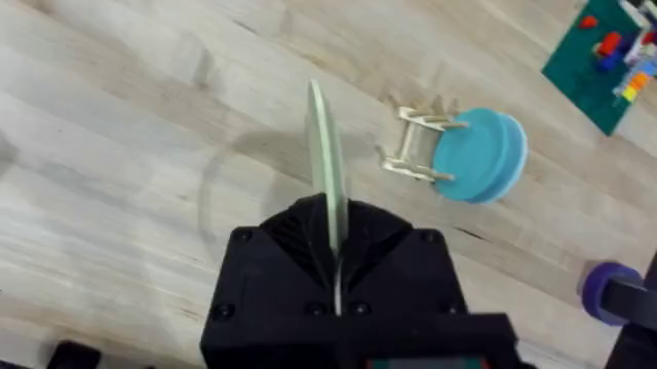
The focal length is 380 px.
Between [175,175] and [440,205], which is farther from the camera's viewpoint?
[440,205]

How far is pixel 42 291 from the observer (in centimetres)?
41.2

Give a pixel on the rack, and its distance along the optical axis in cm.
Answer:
(417,149), 50.3 cm

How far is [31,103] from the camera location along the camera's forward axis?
0.39 meters

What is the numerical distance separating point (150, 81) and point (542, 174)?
1.782 ft

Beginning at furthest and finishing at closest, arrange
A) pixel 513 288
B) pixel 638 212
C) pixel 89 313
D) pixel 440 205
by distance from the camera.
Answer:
pixel 638 212
pixel 513 288
pixel 440 205
pixel 89 313

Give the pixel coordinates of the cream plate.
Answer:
(329, 168)

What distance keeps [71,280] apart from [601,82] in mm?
754

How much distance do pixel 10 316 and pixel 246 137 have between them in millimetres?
319

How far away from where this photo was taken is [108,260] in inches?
16.72

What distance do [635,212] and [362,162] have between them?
47.7cm

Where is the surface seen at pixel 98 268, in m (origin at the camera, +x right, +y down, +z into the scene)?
(-0.265, 0.101, 0.423)

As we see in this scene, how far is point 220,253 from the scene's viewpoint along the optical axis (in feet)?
1.49

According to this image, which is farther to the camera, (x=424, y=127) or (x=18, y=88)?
(x=424, y=127)

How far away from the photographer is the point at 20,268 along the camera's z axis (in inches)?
15.92

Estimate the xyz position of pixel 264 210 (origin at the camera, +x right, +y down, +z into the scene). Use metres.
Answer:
(-0.084, 0.039, 0.462)

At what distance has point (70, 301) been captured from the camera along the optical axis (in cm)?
41.9

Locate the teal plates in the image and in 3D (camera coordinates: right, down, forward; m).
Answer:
(477, 154), at (0.167, -0.029, 0.433)

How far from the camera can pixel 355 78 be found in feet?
1.56

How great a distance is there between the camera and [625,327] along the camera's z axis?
626mm
